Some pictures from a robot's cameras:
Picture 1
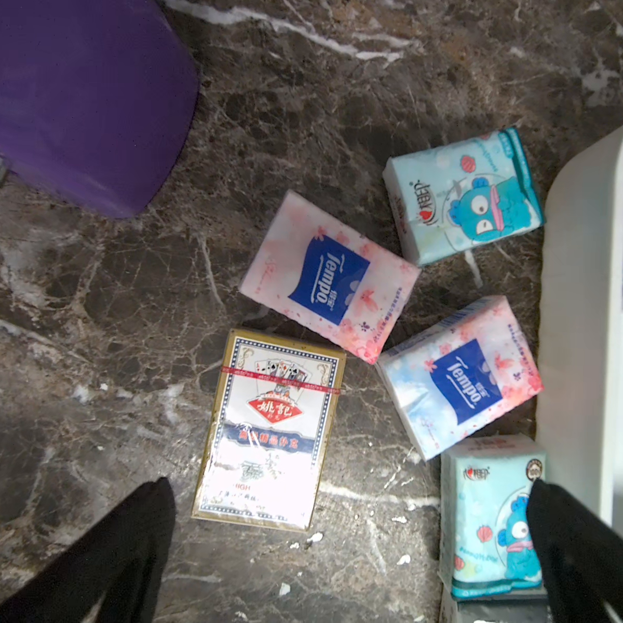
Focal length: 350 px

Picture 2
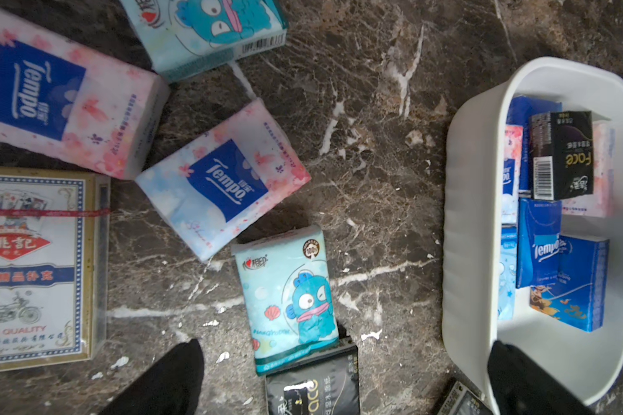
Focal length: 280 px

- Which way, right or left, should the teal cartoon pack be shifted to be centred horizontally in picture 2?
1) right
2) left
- 1
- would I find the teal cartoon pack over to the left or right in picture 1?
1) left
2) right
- 2
